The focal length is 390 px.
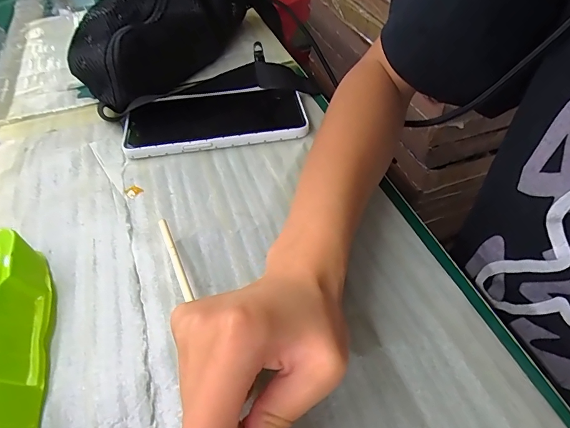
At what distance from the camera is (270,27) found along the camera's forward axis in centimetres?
53.9

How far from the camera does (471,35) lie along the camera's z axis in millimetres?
231

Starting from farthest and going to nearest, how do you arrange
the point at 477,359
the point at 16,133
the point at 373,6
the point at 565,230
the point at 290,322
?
the point at 373,6 > the point at 16,133 > the point at 565,230 > the point at 477,359 > the point at 290,322

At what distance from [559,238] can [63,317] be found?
1.038 feet

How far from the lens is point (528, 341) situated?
29.4cm

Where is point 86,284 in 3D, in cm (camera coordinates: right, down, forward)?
(-13.1, 4.7, 25.8)

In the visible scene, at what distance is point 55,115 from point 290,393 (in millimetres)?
374

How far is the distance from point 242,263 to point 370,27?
2.416 feet

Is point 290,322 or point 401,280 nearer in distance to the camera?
point 290,322

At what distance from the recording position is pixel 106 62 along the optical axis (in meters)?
0.358

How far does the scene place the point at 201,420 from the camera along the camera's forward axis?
0.136 m

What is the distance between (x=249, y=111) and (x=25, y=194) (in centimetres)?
20.7

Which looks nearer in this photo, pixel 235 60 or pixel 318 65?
pixel 235 60

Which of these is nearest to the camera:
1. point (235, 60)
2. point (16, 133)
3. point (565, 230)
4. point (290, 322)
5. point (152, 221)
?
point (290, 322)

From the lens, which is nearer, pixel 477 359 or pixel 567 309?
pixel 477 359

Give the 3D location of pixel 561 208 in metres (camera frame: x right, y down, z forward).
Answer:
(0.168, -0.003, 0.236)

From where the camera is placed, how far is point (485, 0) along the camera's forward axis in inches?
8.51

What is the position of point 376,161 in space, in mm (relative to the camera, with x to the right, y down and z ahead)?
(66, -38, 283)

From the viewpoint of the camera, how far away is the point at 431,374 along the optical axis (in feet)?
0.681

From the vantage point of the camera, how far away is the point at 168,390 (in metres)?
0.209

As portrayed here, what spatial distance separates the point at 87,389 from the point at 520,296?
0.969 feet

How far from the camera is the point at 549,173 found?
9.15 inches

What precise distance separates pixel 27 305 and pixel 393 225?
240 mm
